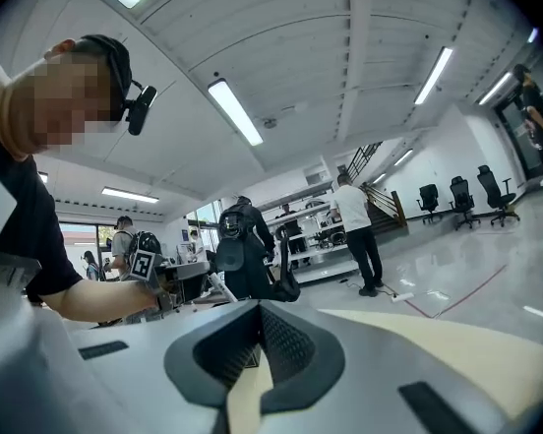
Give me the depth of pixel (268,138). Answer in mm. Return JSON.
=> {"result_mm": 2568}
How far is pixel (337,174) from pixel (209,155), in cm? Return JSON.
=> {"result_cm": 264.1}
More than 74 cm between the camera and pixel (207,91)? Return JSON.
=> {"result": true}
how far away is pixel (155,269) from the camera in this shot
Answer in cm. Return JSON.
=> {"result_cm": 26.2}
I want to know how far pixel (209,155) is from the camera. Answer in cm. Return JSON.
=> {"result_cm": 249.3}
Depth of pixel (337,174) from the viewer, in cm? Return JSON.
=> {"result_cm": 307.8}
